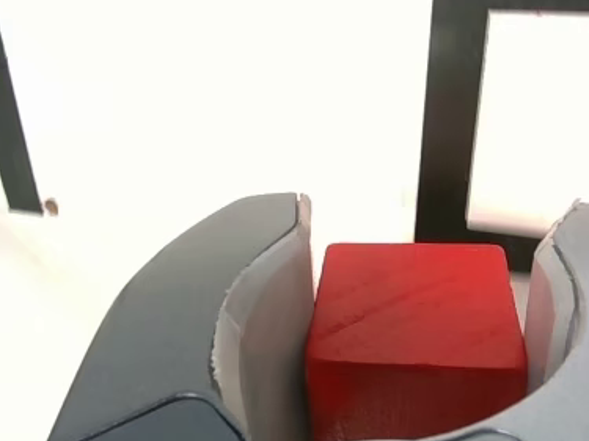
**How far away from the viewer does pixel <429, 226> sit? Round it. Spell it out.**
twenty-two centimetres

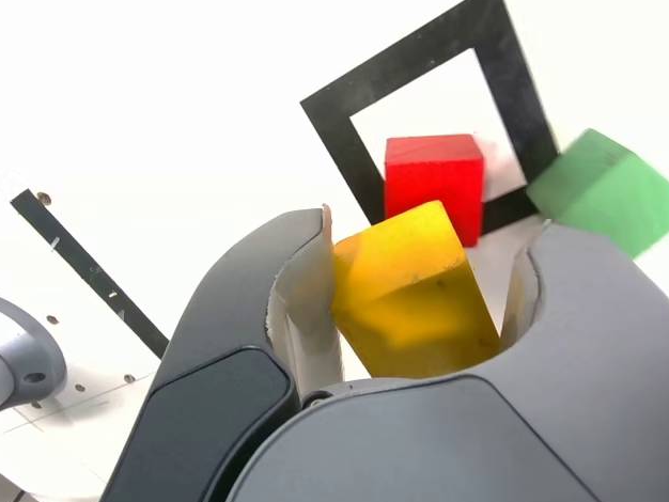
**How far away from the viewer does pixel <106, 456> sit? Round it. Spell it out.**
thirty-eight centimetres

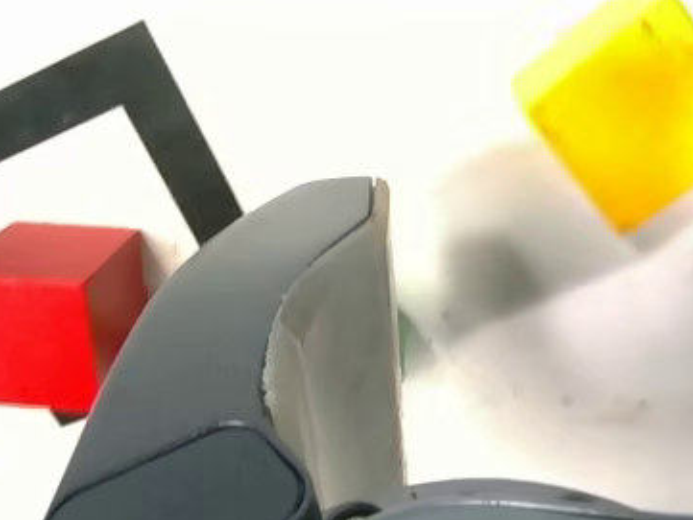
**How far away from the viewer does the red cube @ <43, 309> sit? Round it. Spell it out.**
twenty centimetres

